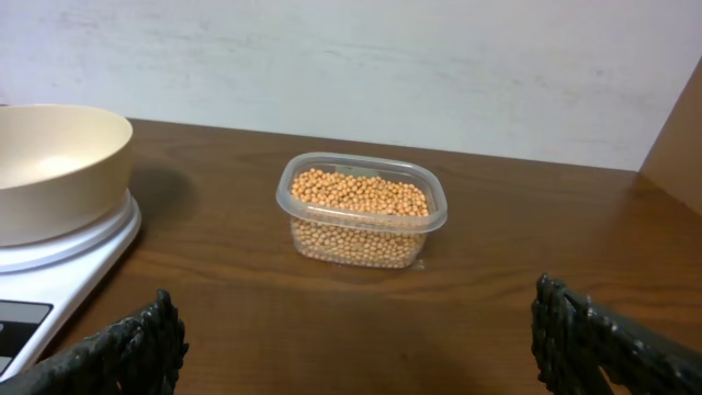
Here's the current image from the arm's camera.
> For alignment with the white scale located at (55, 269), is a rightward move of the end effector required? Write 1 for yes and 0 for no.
0
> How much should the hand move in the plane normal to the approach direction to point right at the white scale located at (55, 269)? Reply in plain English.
The alignment correction needed for the white scale located at (55, 269) in the end effector's frame is 22.9 cm left and 9.5 cm down.
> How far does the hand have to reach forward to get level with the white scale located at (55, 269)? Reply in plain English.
To be level with the white scale located at (55, 269), the gripper must still advance 15.3 cm.
